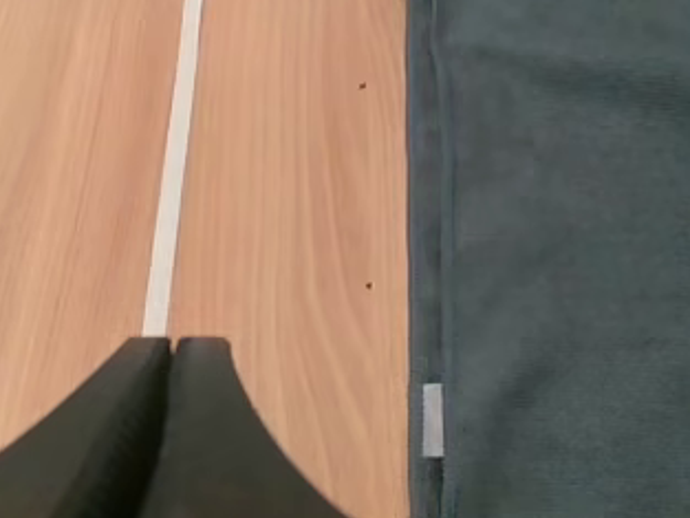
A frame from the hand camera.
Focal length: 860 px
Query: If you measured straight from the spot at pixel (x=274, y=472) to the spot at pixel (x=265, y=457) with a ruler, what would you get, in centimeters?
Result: 0.4 cm
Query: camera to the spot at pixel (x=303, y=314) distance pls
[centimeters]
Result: 41.6 cm
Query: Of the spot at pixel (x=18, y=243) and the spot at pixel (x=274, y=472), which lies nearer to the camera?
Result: the spot at pixel (x=274, y=472)
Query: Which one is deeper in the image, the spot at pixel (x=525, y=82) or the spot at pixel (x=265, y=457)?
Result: the spot at pixel (x=525, y=82)
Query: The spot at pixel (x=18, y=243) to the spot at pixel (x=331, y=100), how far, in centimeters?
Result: 18.7 cm
